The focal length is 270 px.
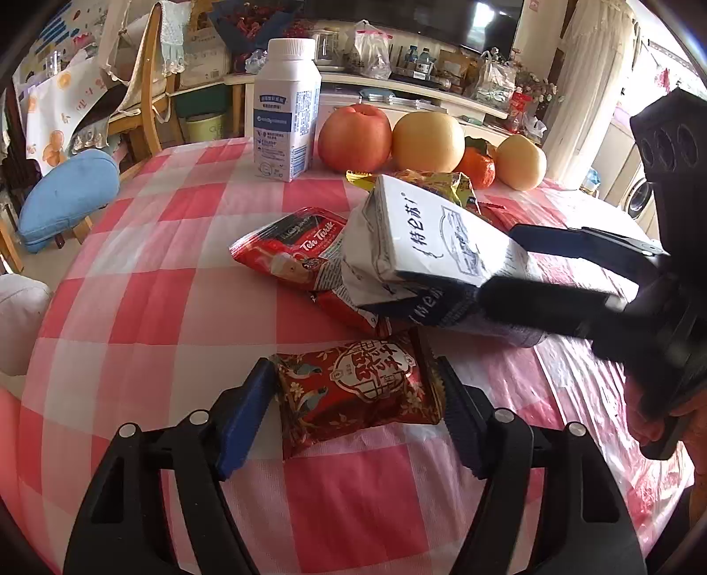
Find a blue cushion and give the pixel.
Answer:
[66,199]

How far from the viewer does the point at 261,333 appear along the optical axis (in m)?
0.136

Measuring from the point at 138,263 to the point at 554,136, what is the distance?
198.2cm

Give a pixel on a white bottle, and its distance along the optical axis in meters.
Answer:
(287, 115), 0.184 meters

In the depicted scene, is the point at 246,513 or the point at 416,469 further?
the point at 416,469

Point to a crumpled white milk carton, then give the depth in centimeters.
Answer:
[424, 248], 9.8 centimeters

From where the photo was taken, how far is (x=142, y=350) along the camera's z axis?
0.115 metres

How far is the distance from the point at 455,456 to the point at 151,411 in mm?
150

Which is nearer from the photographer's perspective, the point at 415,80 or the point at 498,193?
the point at 498,193

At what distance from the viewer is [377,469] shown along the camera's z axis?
3.97 inches

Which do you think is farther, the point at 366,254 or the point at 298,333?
the point at 298,333

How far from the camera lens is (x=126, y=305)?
12.9 centimetres

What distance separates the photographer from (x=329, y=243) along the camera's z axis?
0.522 ft

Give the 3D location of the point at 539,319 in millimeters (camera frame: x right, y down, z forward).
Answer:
(59, 9, 73)

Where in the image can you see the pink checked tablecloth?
[146,319]

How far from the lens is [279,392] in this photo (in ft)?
0.367

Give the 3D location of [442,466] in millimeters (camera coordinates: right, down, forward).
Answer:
(41, 81, 103)

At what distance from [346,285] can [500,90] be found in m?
1.620

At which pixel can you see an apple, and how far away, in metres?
(354, 137), 0.218 metres

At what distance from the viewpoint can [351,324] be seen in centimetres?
13.8

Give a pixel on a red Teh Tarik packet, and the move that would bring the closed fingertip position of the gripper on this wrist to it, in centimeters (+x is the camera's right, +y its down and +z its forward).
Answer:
[292,252], offset (-3.5, -5.7, 1.9)

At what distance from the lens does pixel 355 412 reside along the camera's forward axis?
99 mm
